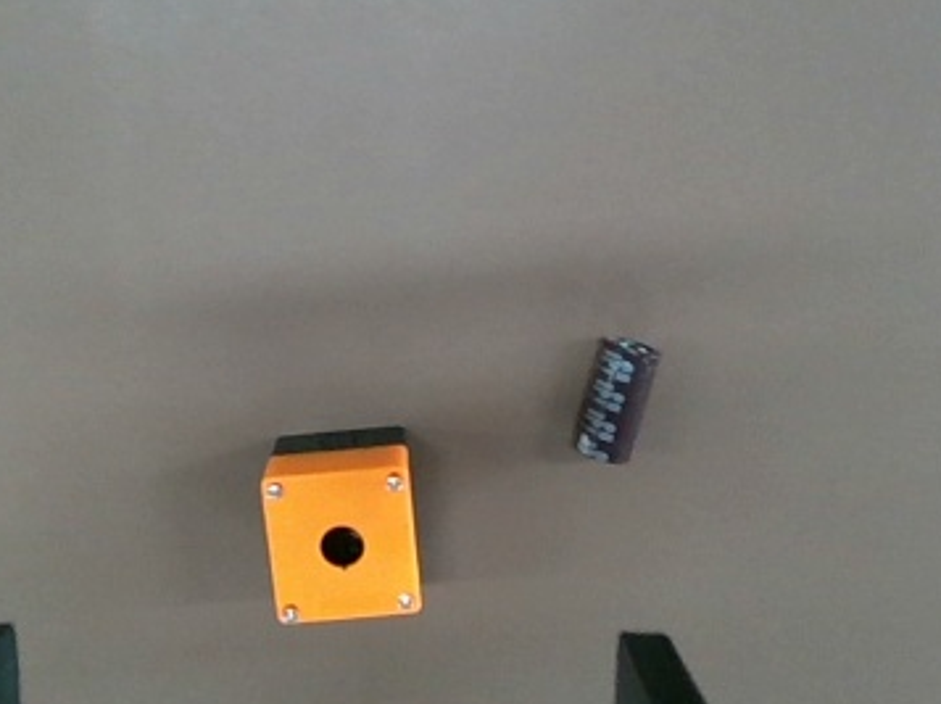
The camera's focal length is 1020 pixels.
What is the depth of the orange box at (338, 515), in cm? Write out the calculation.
True size ≈ 9.3 cm
Endpoints: (332, 434), (347, 618)
Size in the image = √((347 - 332)² + (618 - 434)²) = 185 px
Depth = focal length · true size / size in the image = 1020 · 9.3 / 185 = 51.3 cm
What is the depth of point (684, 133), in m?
0.525
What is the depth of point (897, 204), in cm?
53.3
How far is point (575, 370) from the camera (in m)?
0.550
